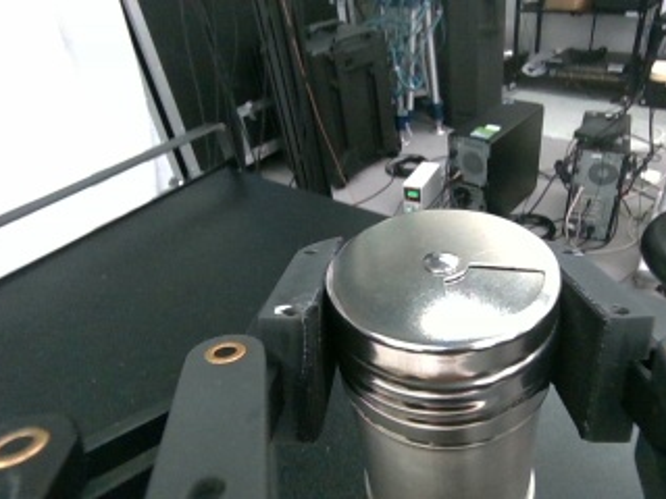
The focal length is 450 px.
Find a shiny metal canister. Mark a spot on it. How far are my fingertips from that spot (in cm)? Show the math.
Where the fingertips would meet: at (428, 274), depth ≈ 11.2 cm
Shiny metal canister: at (444, 281), depth ≈ 8.0 cm
Forward = object depth - fingertip depth = 8.0 - 11.2 = -3.2 cm
Right of the fingertips ≈ 0.0 cm
Down from the fingertips ≈ -0.1 cm
Straight-line distance = √(forward² + right² + down²) = √((-3.2)² + 0.0² + (-0.1)²) = 3.2 cm
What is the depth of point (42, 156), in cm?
139.7
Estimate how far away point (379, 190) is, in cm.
197.7
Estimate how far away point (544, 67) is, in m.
2.71
